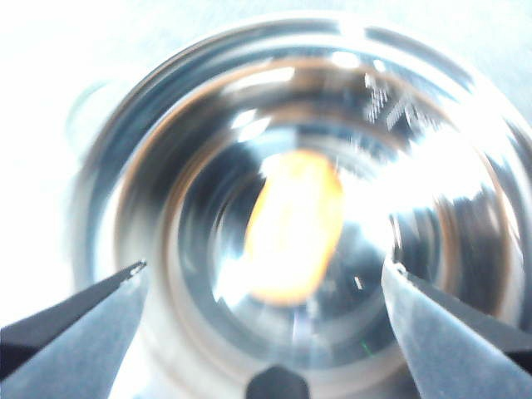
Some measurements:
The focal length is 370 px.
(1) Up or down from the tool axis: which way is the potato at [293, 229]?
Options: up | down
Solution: down
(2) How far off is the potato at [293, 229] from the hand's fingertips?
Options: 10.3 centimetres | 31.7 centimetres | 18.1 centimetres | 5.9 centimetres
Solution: 10.3 centimetres
